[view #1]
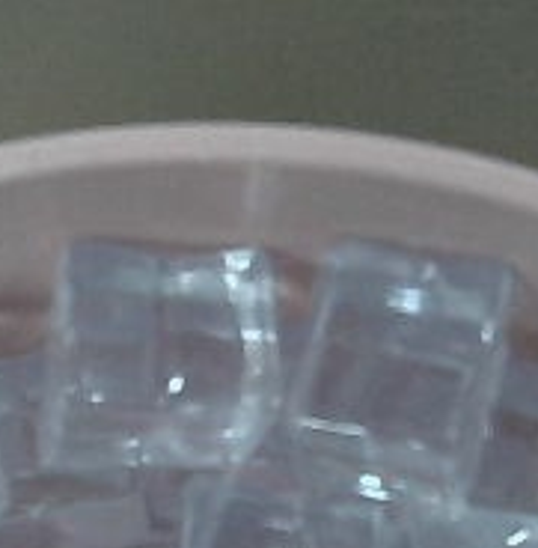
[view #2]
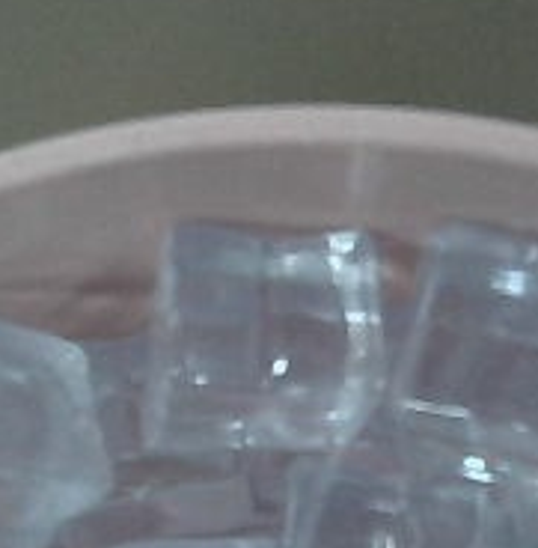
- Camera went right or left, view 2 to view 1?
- Right.
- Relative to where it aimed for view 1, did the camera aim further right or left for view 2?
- Left.
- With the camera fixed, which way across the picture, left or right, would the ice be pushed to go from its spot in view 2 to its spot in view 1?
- Left.
